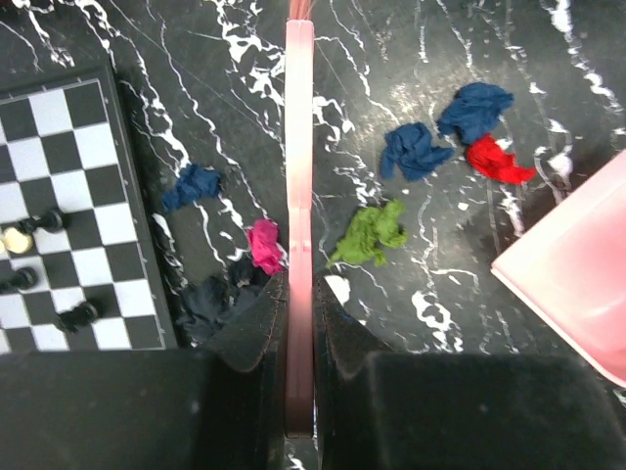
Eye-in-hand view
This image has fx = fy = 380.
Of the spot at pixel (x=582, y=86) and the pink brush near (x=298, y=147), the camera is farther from the spot at pixel (x=582, y=86).
